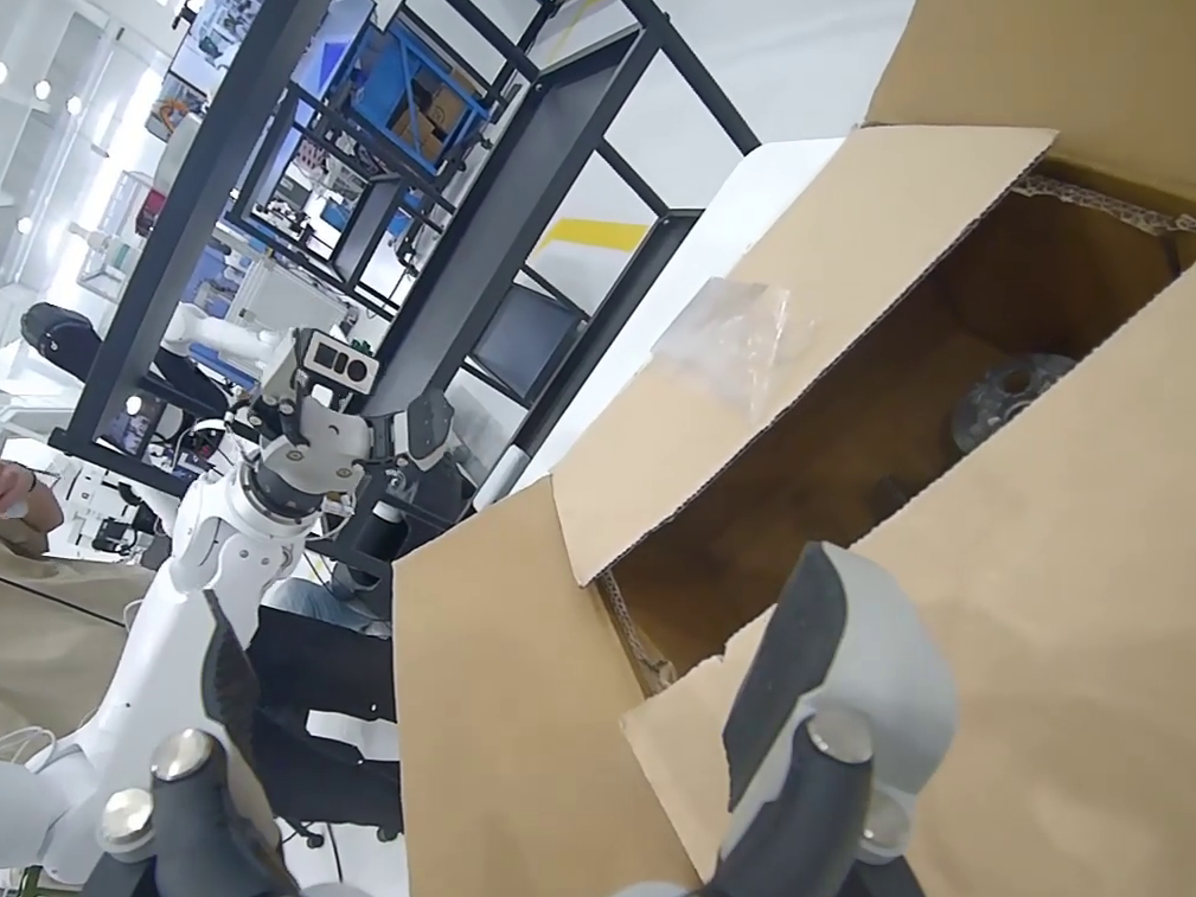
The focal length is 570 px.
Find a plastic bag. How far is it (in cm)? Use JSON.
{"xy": [730, 338], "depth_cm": 26.0}
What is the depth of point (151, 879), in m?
0.07
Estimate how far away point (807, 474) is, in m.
0.35
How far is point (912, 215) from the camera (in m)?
0.21
